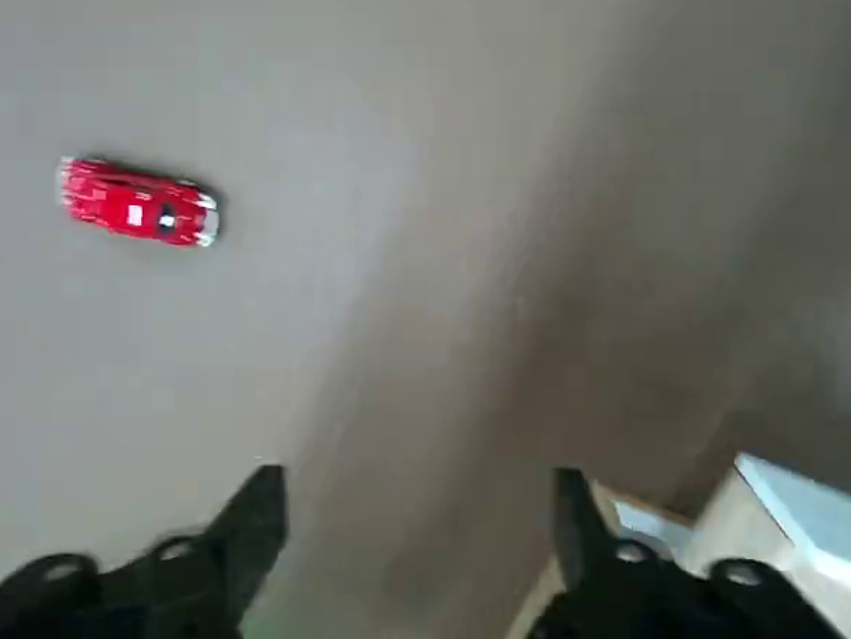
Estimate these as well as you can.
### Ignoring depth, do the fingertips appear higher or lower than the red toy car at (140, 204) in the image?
The fingertips are lower in the image.

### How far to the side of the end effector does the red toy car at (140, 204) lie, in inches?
Seen from the wrist camera, the red toy car at (140, 204) is offset from the fingertips by 8.3 in to the left.

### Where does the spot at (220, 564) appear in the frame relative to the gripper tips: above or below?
In the frame, the spot at (220, 564) is below the gripper tips.

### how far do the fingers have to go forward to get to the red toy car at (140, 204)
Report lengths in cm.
In the gripper's forward direction, the gap from the tips to the red toy car at (140, 204) measures 23.2 cm.

